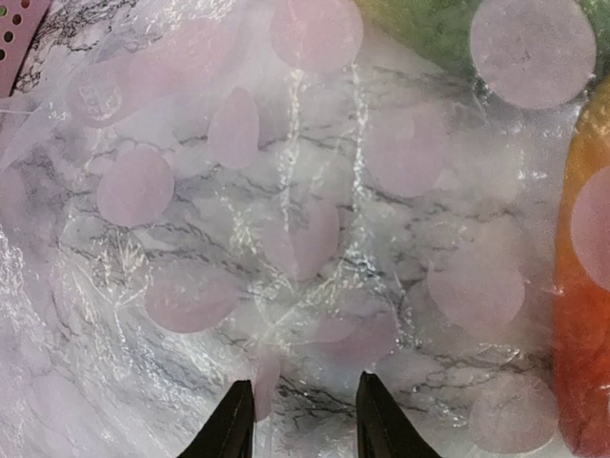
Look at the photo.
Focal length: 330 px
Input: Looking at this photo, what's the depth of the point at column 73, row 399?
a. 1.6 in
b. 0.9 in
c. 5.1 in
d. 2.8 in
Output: c.
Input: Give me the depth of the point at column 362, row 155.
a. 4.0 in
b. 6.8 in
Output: a.
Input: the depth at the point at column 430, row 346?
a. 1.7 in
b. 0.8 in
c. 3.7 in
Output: c.
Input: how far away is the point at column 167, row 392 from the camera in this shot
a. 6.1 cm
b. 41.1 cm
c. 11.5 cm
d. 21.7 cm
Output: c.
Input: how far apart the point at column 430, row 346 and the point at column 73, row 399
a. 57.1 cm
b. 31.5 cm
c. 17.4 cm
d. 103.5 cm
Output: c.
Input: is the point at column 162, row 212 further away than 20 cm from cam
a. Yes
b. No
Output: b.
